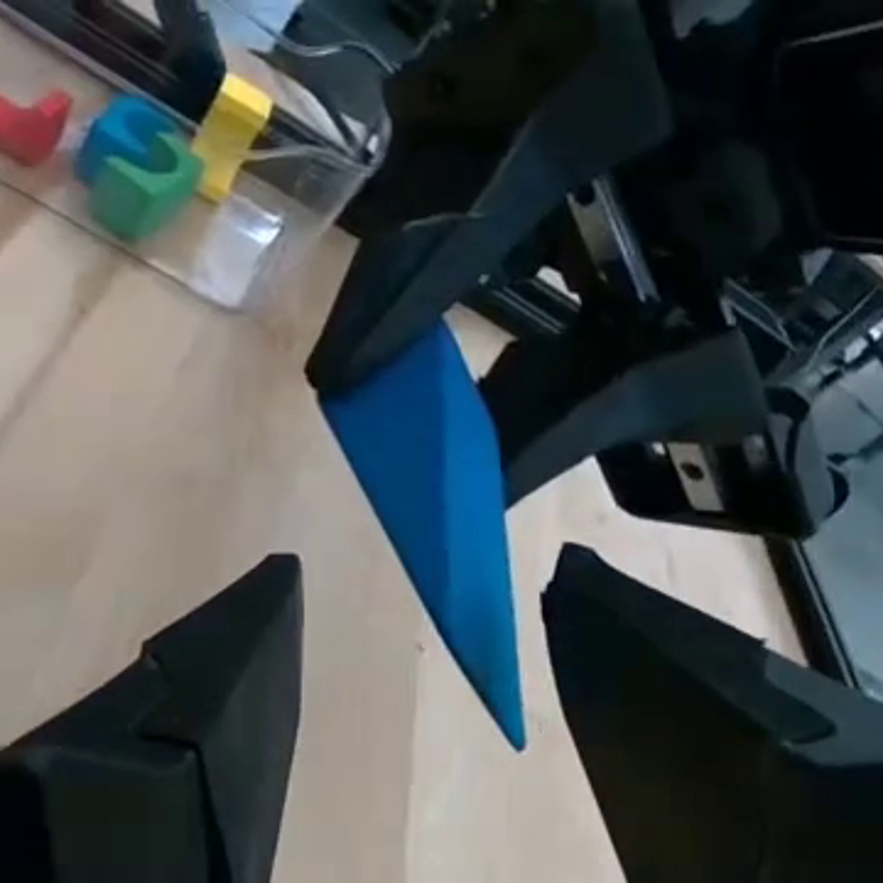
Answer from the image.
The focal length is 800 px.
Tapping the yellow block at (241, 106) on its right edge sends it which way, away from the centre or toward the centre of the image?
away from the centre
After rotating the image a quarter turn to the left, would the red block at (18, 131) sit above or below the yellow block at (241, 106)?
below
